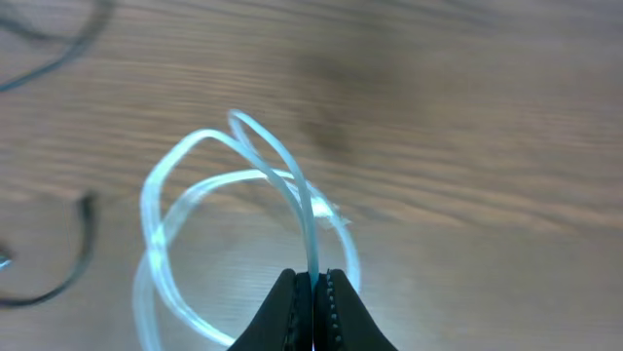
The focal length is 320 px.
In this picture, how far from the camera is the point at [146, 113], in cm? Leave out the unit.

30.6

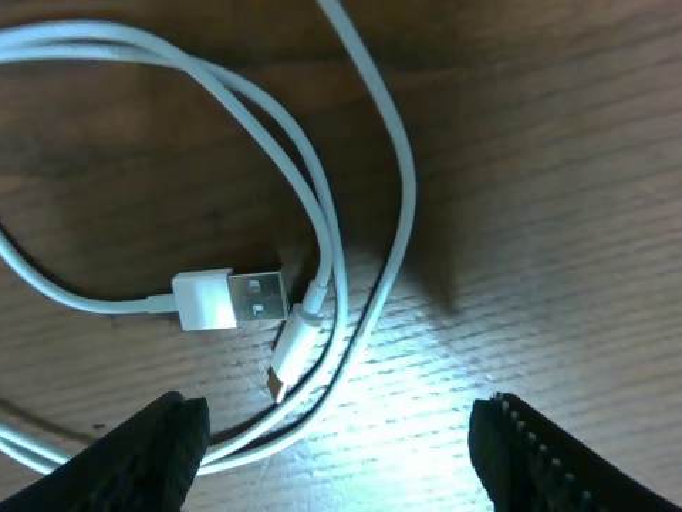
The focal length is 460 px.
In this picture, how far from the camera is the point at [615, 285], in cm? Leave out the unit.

11.3

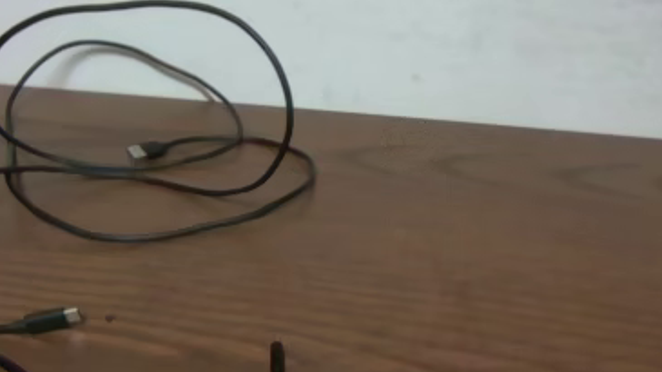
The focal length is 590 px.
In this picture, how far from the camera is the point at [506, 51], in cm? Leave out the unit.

57.0

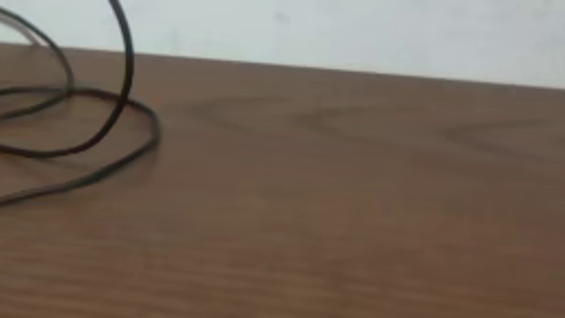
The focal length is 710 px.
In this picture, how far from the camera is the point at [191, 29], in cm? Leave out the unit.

60.0

